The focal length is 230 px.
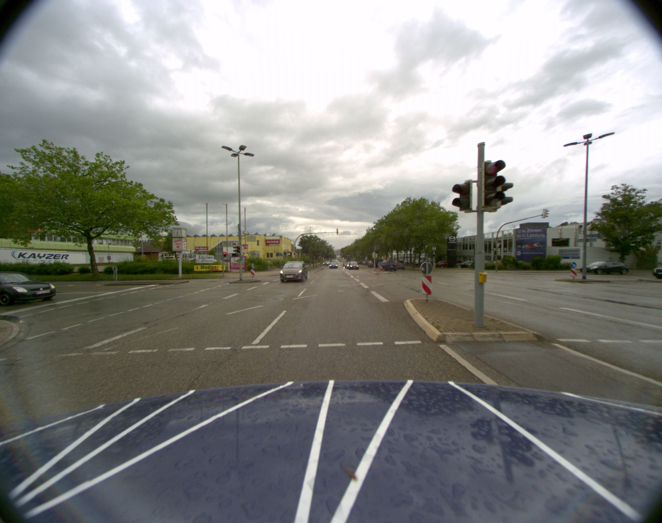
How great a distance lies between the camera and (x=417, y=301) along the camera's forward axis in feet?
29.1

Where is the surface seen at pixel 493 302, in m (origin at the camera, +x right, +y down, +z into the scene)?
(5.99, 1.43, 8.65)

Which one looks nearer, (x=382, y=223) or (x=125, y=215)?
(x=125, y=215)

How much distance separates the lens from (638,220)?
2928cm

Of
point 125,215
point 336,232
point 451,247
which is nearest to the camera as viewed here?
point 125,215

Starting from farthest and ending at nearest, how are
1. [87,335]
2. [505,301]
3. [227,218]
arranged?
[227,218]
[505,301]
[87,335]

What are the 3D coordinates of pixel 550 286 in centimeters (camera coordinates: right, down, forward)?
(1296, 134, 1381)

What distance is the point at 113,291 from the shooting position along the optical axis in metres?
14.8

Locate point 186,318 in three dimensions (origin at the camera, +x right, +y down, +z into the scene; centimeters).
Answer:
(-469, 174, 747)

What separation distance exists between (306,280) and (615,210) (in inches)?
1577

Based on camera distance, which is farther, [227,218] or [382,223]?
[382,223]

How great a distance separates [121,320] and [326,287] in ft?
31.8

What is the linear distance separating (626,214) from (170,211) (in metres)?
54.3

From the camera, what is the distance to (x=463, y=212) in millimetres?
4456

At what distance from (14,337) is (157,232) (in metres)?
20.4

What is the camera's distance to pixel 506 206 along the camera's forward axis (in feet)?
13.8

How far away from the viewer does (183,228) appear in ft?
80.7

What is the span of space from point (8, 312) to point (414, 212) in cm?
4448

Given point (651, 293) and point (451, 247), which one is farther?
point (451, 247)

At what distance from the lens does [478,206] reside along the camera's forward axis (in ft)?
14.5

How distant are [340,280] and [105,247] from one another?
226ft

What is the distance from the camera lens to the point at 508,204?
13.8ft

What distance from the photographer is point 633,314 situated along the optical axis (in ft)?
22.2
